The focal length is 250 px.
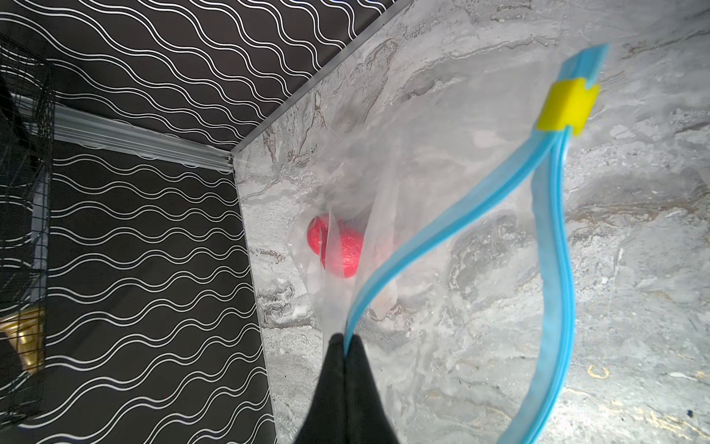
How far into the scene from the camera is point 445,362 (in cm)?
29.8

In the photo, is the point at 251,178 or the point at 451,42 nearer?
the point at 451,42

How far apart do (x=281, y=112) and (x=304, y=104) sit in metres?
0.082

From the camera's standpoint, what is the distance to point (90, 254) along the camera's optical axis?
0.378 m

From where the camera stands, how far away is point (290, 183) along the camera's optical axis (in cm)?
46.2

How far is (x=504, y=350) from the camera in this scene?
267mm

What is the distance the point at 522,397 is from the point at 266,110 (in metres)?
0.587

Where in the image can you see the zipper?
[553, 269]

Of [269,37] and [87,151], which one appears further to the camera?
[87,151]

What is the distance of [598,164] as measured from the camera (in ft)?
0.775

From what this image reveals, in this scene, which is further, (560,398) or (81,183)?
(81,183)

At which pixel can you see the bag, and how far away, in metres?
(442, 134), 0.318 metres

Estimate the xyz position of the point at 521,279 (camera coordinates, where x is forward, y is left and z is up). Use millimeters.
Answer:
(263, -183, -71)

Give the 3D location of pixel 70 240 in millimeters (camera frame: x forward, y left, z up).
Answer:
(368, 414, -46)

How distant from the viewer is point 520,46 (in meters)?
0.277

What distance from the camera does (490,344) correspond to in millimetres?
275

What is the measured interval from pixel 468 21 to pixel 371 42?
13.9 centimetres

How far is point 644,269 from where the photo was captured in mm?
216

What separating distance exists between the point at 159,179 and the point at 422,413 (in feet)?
1.928
